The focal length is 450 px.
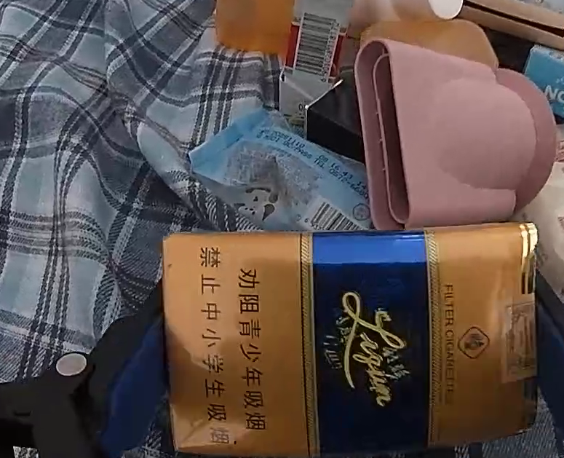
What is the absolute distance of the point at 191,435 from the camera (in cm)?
9.6

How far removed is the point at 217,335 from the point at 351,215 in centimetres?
6.4

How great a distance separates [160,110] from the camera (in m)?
0.208

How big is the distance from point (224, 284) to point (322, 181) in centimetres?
6.2

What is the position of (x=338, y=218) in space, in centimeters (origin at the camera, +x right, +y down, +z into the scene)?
(1.8, -0.3, 14.1)

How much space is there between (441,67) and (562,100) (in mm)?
71

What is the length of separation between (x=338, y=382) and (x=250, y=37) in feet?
0.651

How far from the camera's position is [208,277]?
96 millimetres

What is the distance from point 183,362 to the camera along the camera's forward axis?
96mm

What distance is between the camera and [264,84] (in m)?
0.215

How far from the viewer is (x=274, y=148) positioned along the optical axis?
15.3 centimetres

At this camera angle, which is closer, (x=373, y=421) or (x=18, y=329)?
(x=373, y=421)

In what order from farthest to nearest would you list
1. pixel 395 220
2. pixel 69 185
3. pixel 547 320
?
pixel 69 185, pixel 395 220, pixel 547 320

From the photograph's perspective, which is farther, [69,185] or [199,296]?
[69,185]

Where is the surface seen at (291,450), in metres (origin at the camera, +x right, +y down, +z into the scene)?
(0.000, 0.051, 0.094)

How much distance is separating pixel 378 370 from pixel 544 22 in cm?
18.9

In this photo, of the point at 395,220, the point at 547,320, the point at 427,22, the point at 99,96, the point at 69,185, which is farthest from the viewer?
the point at 99,96

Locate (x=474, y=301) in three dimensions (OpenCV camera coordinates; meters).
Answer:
(0.040, 0.017, 0.089)

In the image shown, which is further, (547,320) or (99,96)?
(99,96)

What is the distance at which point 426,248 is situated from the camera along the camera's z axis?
0.091 meters

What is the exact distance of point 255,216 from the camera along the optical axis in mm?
158

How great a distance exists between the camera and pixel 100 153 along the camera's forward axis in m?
0.183
